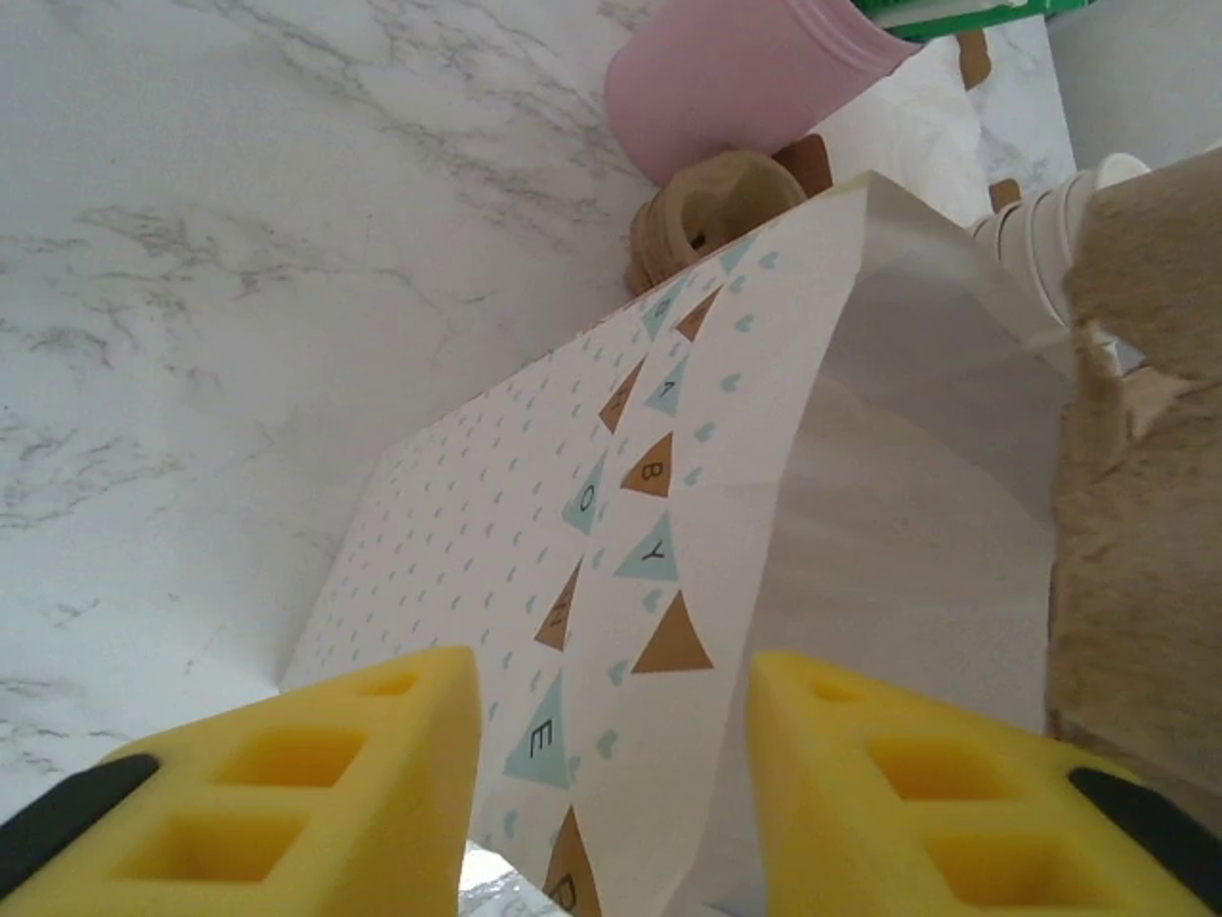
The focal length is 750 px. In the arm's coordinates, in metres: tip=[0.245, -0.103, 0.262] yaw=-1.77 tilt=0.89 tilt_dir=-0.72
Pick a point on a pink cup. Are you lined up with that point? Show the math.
Pink cup: at (718, 75)
Where the gripper would land if it went straight down: (300, 642)
Gap right in the picture: about 0.156 m
Gap up in the picture: about 0.279 m
Picture right, in the arm's axes = (cos(yaw), sin(yaw)) = (cos(-1.77), sin(-1.77)) = (-0.198, -0.980)
Picture up, in the arm's axes = (-sin(yaw), cos(yaw)) = (0.980, -0.198)
Move = gap right * picture right + gap up * picture up = 0.156 * (-0.198, -0.980) + 0.279 * (0.980, -0.198) = (0.243, -0.208) m
New position = tip + move = (0.245, -0.103) + (0.243, -0.208) = (0.488, -0.311) m
Distance to move = sqrt(0.243^2 + (-0.208)^2) = 0.320 m
Lined up (within 0.02 m)? 0.320 >= 0.02, so no
